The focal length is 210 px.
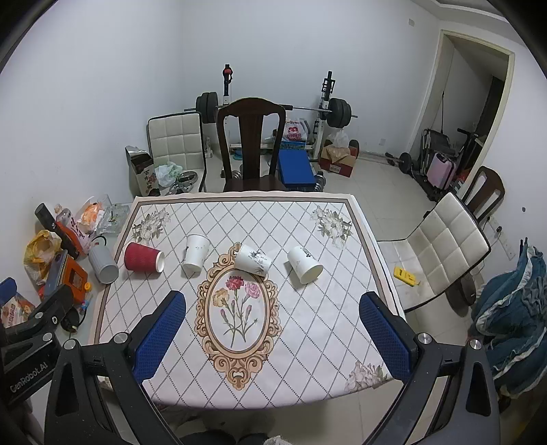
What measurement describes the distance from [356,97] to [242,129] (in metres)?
1.69

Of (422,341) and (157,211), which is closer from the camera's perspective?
(422,341)

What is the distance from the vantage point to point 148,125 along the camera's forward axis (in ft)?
3.79

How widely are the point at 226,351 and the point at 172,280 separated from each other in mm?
253

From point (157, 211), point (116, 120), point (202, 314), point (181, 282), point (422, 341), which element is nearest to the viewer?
point (422, 341)

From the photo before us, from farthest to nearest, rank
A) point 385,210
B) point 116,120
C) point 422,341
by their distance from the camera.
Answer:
1. point 385,210
2. point 116,120
3. point 422,341

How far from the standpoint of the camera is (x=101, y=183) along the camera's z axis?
2.533 feet

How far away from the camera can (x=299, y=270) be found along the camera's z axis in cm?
54.1

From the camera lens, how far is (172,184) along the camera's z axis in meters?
1.27

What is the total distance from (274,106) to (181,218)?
2.926 ft

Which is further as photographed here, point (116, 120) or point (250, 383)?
point (116, 120)

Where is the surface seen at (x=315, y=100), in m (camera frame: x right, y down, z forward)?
(0.485, -1.470, 1.984)

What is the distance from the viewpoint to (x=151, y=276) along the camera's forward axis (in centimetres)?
54.2

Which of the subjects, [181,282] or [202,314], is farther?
[181,282]

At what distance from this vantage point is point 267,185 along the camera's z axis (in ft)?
4.58

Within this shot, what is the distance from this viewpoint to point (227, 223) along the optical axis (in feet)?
2.29

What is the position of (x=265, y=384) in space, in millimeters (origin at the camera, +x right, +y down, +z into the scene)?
(-15, 344, 390)

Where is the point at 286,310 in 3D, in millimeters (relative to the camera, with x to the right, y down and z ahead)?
(38, 199, 517)

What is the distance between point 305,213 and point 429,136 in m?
2.76

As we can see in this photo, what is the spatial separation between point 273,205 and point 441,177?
2.54 metres

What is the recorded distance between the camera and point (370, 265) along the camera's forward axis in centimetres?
61.9

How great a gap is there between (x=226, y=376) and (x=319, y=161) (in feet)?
7.49

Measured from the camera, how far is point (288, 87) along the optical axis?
183.4cm
